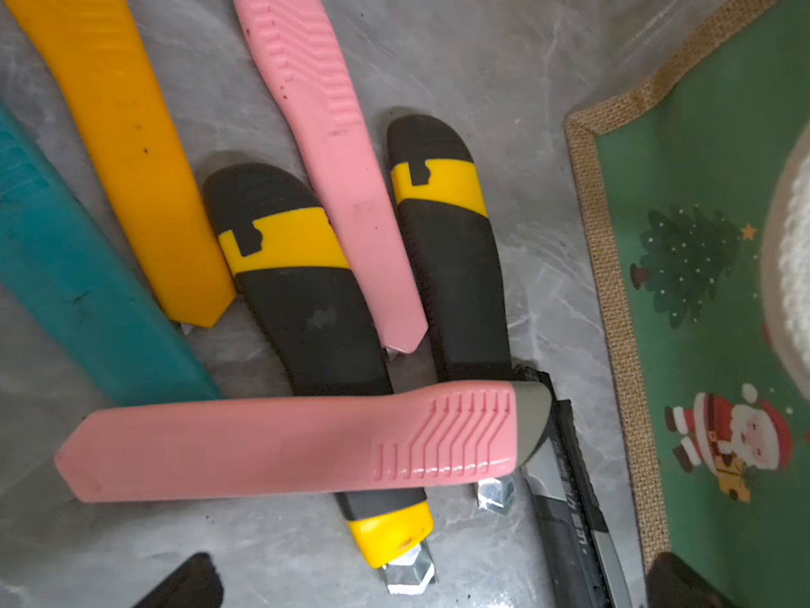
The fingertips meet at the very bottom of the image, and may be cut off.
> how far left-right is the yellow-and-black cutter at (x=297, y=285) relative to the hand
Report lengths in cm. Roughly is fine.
left 5
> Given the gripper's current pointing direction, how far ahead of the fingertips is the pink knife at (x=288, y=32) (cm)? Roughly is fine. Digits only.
14
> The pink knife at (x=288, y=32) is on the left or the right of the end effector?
left
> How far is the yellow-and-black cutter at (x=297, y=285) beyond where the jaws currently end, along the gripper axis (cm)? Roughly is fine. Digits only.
8
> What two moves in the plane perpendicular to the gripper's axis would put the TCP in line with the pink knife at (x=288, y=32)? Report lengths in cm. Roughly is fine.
left 6; up 11
